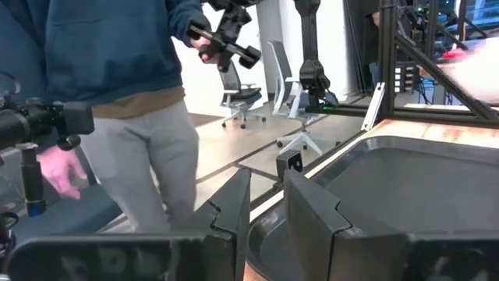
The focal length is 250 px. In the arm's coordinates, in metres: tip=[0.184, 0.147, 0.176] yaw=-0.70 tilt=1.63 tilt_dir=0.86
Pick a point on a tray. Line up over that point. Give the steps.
Tray: pixel (419, 183)
Going straight down, the gripper lands: below the image
Offset right in the image ≈ 0.238 m
Offset up in the image ≈ 0.273 m
Image right, in the arm's axes = (cos(yaw), sin(yaw)) = (cos(-0.70), sin(-0.70)) = (0.765, -0.644)
Image up, in the arm's axes = (-sin(yaw), cos(yaw)) = (0.644, 0.765)
Move = offset right × image right + offset up × image up = 0.238 × (0.765, -0.644) + 0.273 × (0.644, 0.765) = (0.358, 0.056) m
Goal = tip + move = (0.184, 0.147) + (0.358, 0.056) = (0.542, 0.203) m
Length of the move = √(0.358² + 0.056²) = 0.362 m
Already lined up (within 0.02 m)? 0.362 ≥ 0.02, so no
